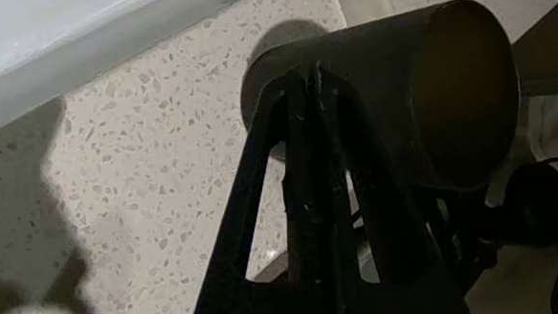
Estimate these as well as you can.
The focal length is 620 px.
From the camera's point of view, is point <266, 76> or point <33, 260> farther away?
Point <266, 76>
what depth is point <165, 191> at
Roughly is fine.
29 centimetres
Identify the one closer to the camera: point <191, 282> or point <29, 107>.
Point <29, 107>
